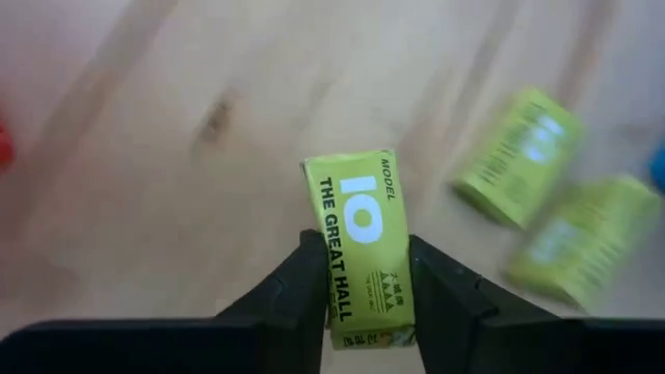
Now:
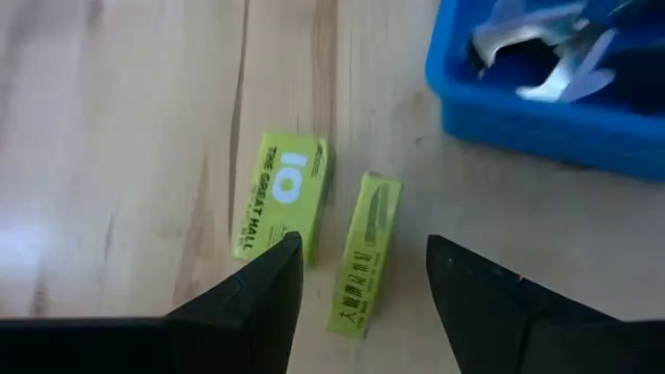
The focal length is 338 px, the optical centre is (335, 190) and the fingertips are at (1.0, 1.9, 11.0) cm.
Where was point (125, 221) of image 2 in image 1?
[342, 89]
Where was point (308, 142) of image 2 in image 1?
[566, 120]
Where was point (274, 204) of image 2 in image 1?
[525, 158]
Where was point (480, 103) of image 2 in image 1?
out of view
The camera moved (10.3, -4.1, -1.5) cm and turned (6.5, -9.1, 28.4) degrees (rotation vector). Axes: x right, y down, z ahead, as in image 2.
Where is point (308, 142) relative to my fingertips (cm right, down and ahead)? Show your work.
In image 1: (566, 120)
Lens distortion: small
Without the rotation = (566, 120) rotated by (-6.5, 9.1, -28.4) degrees = (581, 29)
Parallax in x = 581 - 308 = 273 px
Pixels from centre = 581 - 335 = 246 px
Depth = (focal length * move right - pixels from centre * move ahead) / parallax = (338 * 10.3 - 246 * (-1.5)) / 273 = (3481.4 - (-369)) / 273 = 3850.4 / 273 = 14.1 cm
Right of the camera = (x - centre x) * depth / focal length = (308 - 335) * 14.1 / 338 = -1.1 cm
Down from the camera = (y - centre y) * depth / focal length = (142 - 190) * 14.1 / 338 = -2.0 cm
From the fingertips = (right, down, depth) - fingertips = (-1.1, -2.0, 14.1) - (1.0, 1.9, 11.0) = (-2.1, -3.9, 3.1) cm
Is that point where the fingertips would close? no
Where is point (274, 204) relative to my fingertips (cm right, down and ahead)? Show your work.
In image 1: (525, 158)
Lens distortion: small
Without the rotation = (525, 158) rotated by (-6.5, 9.1, -28.4) degrees = (562, 86)
Parallax in x = 562 - 274 = 288 px
Pixels from centre = 562 - 335 = 227 px
Depth = (focal length * move right - pixels from centre * move ahead) / parallax = (338 * 10.3 - 227 * (-1.5)) / 288 = (3481.4 - (-340.5)) / 288 = 3821.9 / 288 = 13.3 cm
Right of the camera = (x - centre x) * depth / focal length = (274 - 335) * 13.3 / 338 = -2.4 cm
Down from the camera = (y - centre y) * depth / focal length = (204 - 190) * 13.3 / 338 = 0.6 cm
From the fingertips = (right, down, depth) - fingertips = (-2.4, 0.6, 13.3) - (1.0, 1.9, 11.0) = (-3.4, -1.3, 2.3) cm
Is that point where the fingertips would close? no
